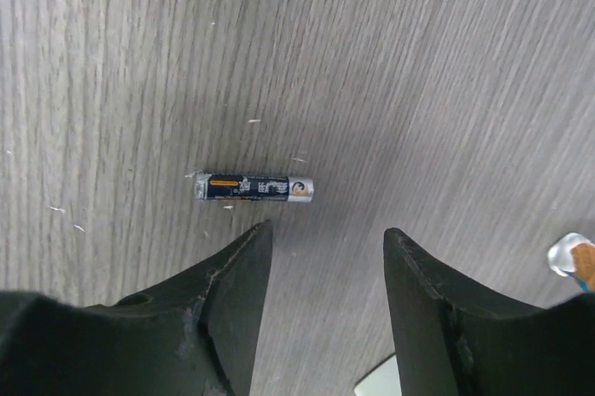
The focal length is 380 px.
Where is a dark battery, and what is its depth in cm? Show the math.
Location: (216, 187)
Opposite edges: (194, 186), (313, 188)
Apparent size = sqrt((313 - 194)**2 + (188 - 186)**2) = 119 px
Physical size ~ 4.3 cm
Distance from the camera = focal length * physical size / apparent size = 380 * 4.3 / 119 = 13.7 cm
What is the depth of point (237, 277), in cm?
9.6
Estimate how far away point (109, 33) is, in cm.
10.6
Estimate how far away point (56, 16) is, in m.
0.10
